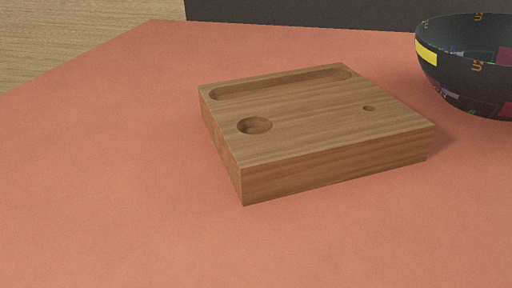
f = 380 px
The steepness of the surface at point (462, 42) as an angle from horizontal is 62°.
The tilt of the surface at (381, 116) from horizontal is 0°.
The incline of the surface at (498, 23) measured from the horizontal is 79°.
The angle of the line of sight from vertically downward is 57°.
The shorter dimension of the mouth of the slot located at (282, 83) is 1.3 inches.
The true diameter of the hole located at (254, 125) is 1.1 inches.
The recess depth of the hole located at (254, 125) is 0.4 inches.
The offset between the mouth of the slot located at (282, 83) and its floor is 0.4 inches.
